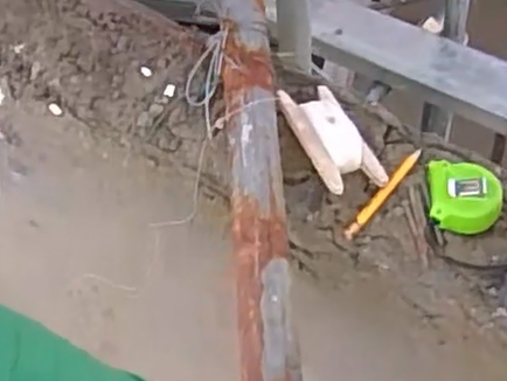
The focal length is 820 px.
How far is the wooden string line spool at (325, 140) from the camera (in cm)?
78.8
